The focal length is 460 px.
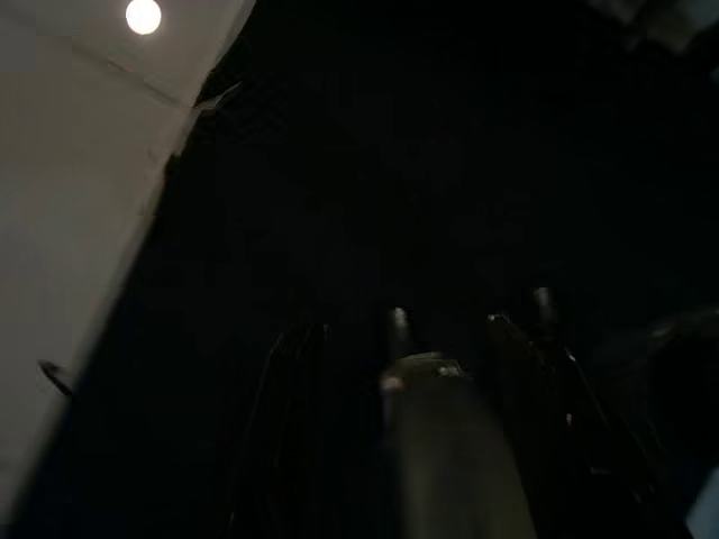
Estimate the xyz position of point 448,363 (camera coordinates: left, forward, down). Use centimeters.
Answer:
(-6.6, 35.6, 7.5)

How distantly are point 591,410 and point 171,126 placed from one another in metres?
0.67

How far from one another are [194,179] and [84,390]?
31.4 centimetres

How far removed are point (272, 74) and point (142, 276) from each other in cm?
33.2

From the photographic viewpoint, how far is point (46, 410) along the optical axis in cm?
59.4

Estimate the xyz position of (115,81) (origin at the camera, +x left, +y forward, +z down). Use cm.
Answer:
(34.4, 62.7, -25.6)

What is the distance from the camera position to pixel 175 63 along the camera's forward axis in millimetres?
629

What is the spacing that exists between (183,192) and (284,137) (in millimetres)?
157

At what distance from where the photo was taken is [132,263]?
1.990ft

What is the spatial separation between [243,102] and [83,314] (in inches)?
14.01

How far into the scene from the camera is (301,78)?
63.8 cm

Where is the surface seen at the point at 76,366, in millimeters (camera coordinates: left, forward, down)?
(378, 597, 131)

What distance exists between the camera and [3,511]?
59.0 centimetres

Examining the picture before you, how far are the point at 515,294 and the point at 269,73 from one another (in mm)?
471

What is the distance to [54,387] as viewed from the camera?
595 millimetres

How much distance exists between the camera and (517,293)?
65.9 centimetres

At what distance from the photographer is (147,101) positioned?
627 mm

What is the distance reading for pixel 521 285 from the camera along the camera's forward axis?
2.168 feet
